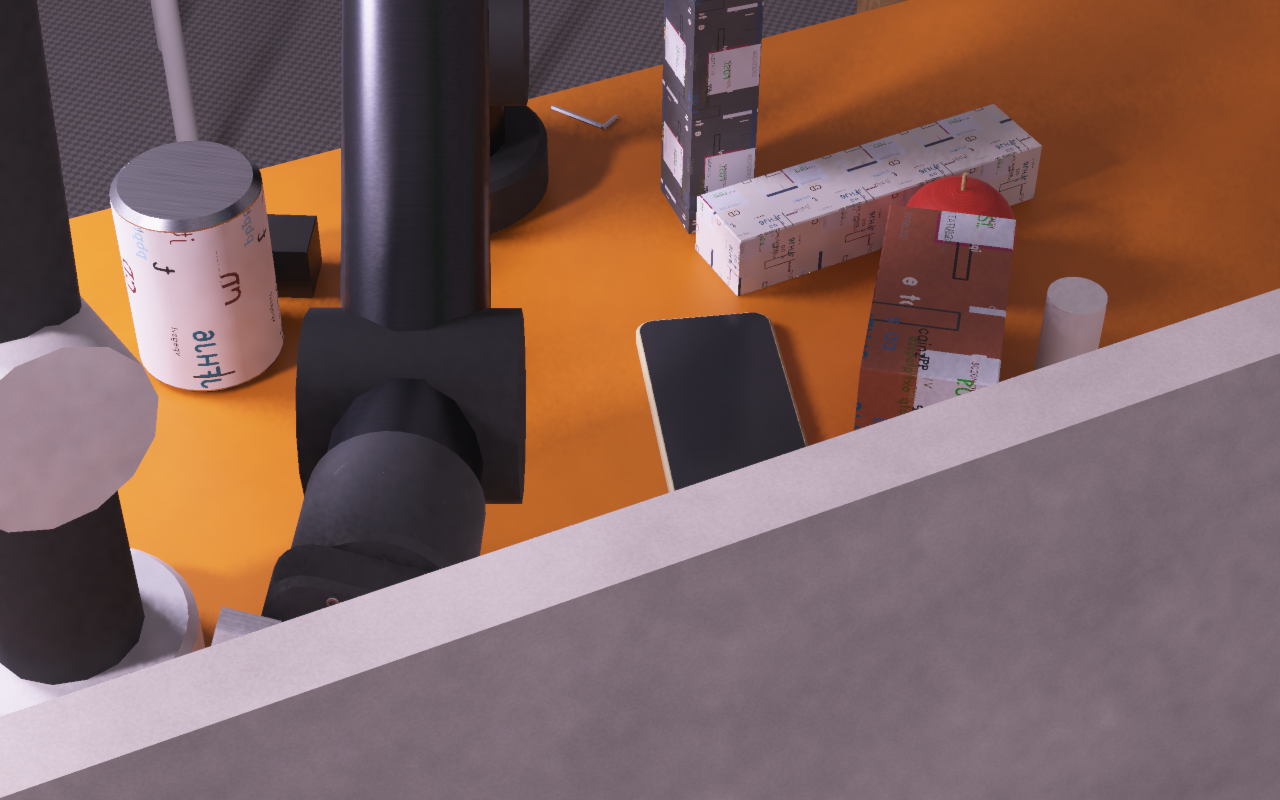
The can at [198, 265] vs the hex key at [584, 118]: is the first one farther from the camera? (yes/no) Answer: no
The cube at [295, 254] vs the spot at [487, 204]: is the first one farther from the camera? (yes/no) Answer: yes
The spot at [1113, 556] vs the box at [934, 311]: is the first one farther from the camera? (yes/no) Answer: no
